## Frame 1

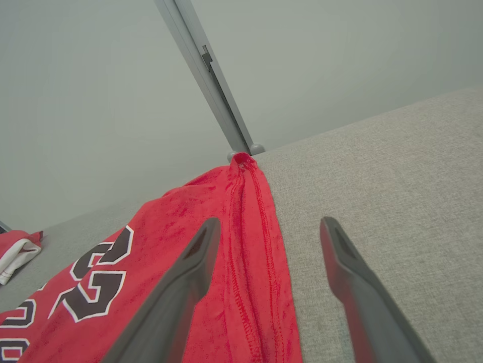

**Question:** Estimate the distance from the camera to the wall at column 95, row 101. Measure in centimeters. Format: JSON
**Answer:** {"estimate_cm": 67.7}

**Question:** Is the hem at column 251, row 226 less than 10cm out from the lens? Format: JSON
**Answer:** {"estimate": false}

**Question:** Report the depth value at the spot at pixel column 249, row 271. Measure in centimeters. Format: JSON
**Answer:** {"estimate_cm": 19.4}

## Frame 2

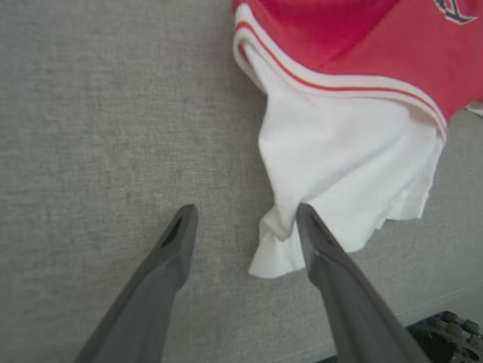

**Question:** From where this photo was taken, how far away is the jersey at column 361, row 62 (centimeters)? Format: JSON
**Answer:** {"estimate_cm": 13.8}

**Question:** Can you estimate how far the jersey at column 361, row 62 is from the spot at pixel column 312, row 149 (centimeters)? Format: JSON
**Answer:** {"estimate_cm": 6.5}

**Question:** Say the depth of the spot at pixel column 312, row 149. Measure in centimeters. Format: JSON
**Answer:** {"estimate_cm": 11.6}

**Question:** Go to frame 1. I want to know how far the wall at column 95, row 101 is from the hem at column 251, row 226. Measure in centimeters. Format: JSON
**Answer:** {"estimate_cm": 62.9}

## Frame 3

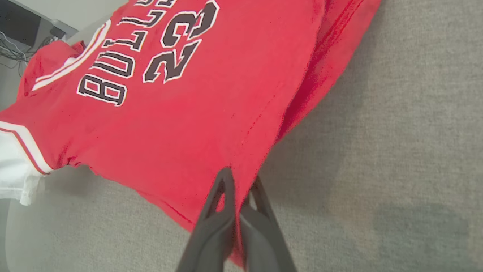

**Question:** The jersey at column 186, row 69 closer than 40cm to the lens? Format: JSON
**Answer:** {"estimate": true}

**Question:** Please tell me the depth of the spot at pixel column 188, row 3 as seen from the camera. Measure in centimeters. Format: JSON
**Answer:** {"estimate_cm": 27.6}

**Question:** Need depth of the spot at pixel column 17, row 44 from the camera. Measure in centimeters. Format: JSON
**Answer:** {"estimate_cm": 163.4}

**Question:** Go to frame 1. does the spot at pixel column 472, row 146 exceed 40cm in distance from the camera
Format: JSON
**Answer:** {"estimate": false}

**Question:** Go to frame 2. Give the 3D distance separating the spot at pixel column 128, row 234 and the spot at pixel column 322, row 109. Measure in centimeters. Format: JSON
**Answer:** {"estimate_cm": 10.6}

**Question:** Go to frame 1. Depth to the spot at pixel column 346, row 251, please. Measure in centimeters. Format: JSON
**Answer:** {"estimate_cm": 8.4}

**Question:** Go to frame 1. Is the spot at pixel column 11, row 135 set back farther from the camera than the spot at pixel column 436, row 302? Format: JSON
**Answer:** {"estimate": true}

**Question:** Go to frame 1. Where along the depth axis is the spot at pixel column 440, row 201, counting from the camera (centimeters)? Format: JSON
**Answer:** {"estimate_cm": 17.6}

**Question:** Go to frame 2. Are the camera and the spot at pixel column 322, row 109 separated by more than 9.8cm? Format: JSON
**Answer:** {"estimate": true}

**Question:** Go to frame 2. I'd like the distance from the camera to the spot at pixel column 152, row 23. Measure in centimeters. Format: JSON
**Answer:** {"estimate_cm": 12.8}

